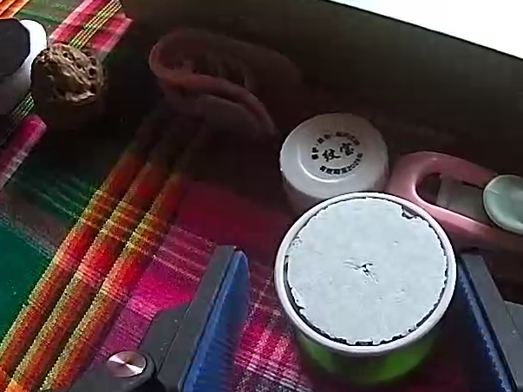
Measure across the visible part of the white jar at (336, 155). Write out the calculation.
Real span ≈ 2.7 cm
Edges: (280, 169), (385, 143)
Apparent span = sqrt((385 - 280)^2 + (169 - 143)^2) = 108 px
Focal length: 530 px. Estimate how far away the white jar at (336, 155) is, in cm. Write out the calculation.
Distance = focal length * real span / apparent span = 530 * 2.7 / 108 = 13.2 cm
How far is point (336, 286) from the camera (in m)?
0.10
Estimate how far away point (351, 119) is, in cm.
13.8
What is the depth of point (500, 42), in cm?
17.6
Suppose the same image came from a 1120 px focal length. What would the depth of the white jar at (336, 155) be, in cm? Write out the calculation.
Distance = focal length * real span / apparent span = 1120 * 2.7 / 108 = 28.0 cm
